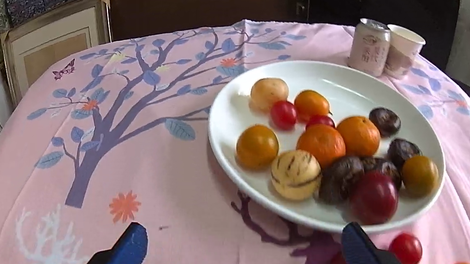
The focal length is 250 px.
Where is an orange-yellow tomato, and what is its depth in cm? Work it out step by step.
Location: (257, 146)
Opposite edges: (255, 171), (259, 124)
Span in the image = √((259 − 255)² + (171 − 124)²) = 47 px
Actual span ≈ 4.2 cm
Depth = focal length × actual span / span in the image = 250 × 4.2 / 47 = 22.3 cm
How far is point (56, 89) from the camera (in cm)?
36.1
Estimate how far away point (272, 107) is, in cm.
26.2
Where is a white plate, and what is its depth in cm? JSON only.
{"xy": [362, 83], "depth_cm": 31.1}
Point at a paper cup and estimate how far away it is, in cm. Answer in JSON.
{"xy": [405, 50], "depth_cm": 33.2}
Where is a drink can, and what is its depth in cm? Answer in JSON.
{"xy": [369, 47], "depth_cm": 34.0}
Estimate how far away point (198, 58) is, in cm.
40.6
